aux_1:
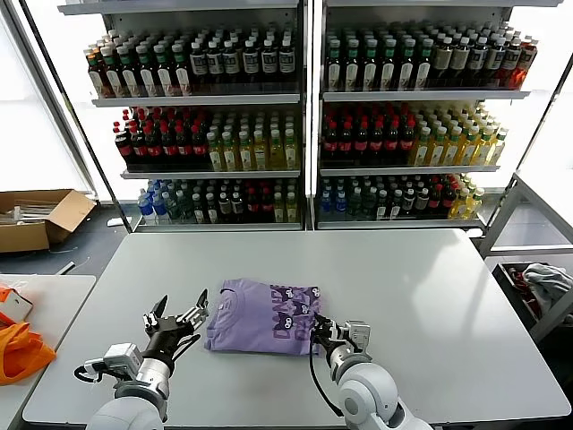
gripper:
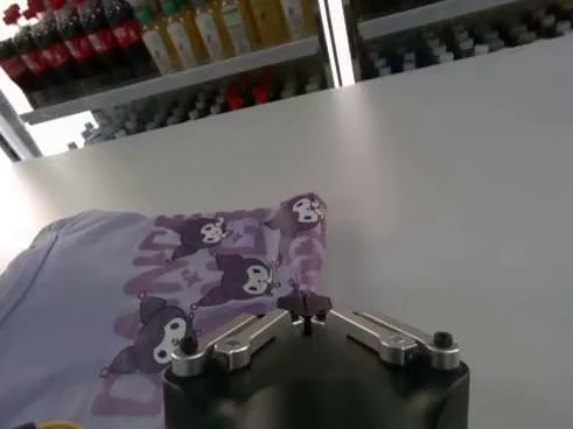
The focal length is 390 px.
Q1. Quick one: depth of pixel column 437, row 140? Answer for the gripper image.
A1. approx. 0.342m

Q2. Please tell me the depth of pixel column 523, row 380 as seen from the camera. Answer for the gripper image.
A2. approx. 0.174m

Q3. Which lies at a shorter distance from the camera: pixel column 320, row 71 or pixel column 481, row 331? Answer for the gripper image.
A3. pixel column 481, row 331

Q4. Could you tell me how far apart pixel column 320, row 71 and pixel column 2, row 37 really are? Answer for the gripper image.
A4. approx. 0.871m

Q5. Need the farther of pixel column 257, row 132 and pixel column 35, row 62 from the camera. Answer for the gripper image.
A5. pixel column 35, row 62

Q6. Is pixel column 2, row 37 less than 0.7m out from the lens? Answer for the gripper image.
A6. nope

